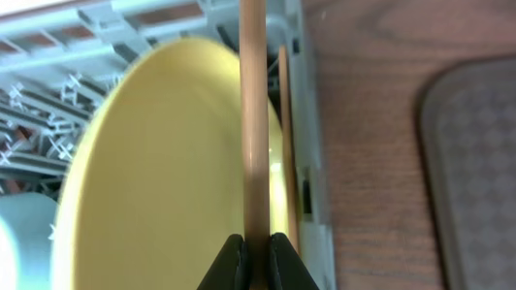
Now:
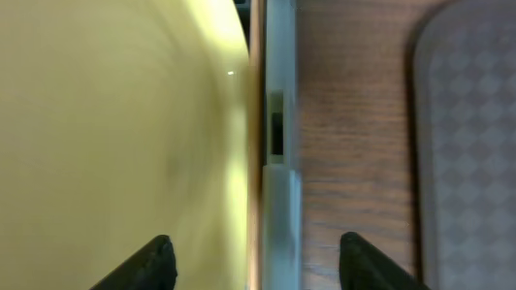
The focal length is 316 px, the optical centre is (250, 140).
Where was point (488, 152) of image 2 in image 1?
[501, 199]
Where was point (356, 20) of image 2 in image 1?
[368, 91]
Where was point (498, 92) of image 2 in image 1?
[502, 144]
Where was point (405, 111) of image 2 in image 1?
[420, 165]
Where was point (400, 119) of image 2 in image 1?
[416, 173]
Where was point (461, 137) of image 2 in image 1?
[474, 186]
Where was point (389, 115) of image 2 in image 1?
[406, 170]
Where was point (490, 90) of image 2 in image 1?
[494, 143]
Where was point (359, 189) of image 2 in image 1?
[386, 238]
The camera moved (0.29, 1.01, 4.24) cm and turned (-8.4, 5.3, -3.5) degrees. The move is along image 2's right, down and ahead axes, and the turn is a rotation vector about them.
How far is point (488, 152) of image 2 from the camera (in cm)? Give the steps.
In image 1: (501, 199)
Lens distortion: small
With the camera's turn undone = (501, 199) rotated by (8.4, -5.3, 3.5) degrees = (450, 163)
Parallax in x = 450 - 488 = -38 px
Pixels from centre = 450 - 250 = 200 px
Depth = (focal length · move right - pixels from centre · move ahead) / parallax = (316 · 0.29 - 200 · 4.24) / (-38) = (91.64 - 848) / (-38) = -756.36 / (-38) = 19.9 cm
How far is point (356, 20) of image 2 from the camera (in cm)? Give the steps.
In image 1: (368, 91)
Lens distortion: small
With the camera's turn undone = (368, 91) rotated by (8.4, -5.3, 3.5) degrees = (343, 51)
Parallax in y = 51 - 20 = 31 px
Pixels from centre = 51 - 140 = -89 px
Depth = (focal length · move down - pixels from centre · move ahead) / parallax = (316 · 1.01 - (-89) · 4.24) / 31 = (319.16 - (-377.36)) / 31 = 696.52 / 31 = 22.5 cm
